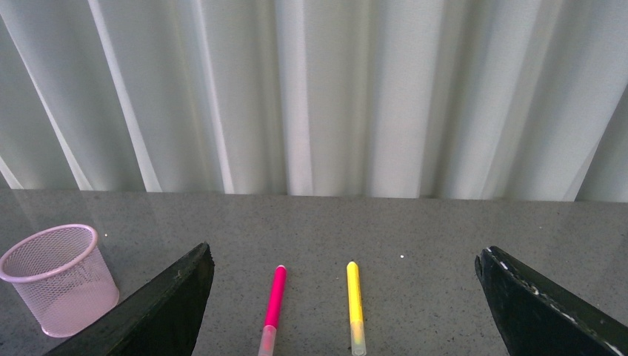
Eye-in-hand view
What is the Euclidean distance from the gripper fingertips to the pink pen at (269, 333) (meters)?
0.310
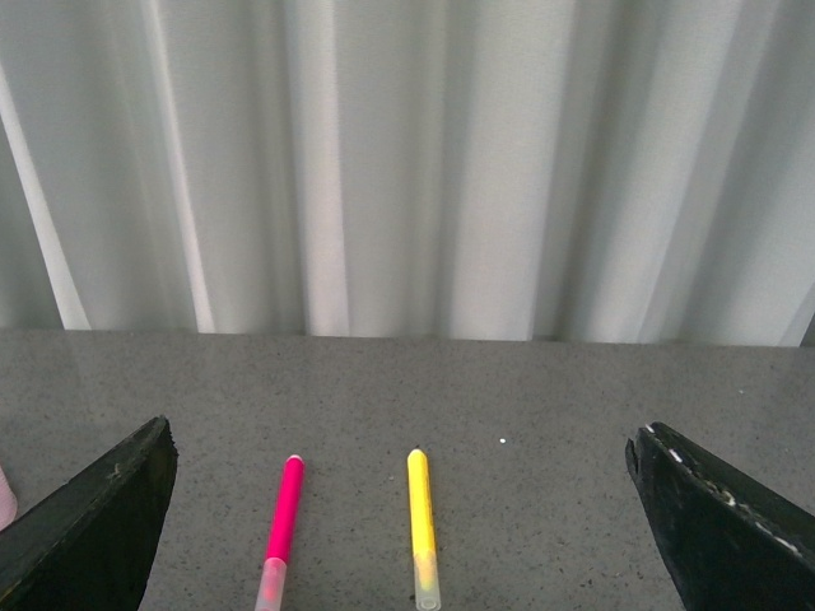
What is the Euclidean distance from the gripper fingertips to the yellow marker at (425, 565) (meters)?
0.309
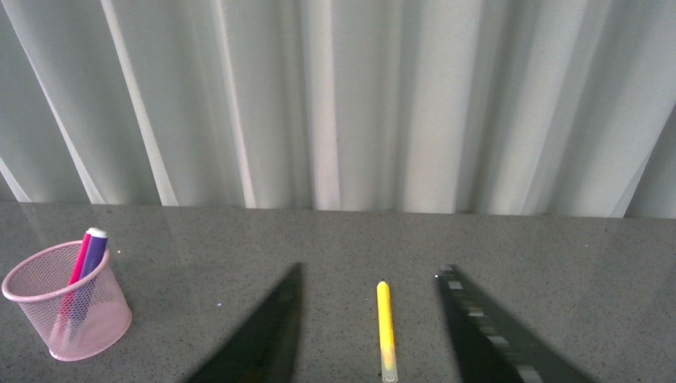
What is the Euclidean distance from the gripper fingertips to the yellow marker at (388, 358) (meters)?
0.307
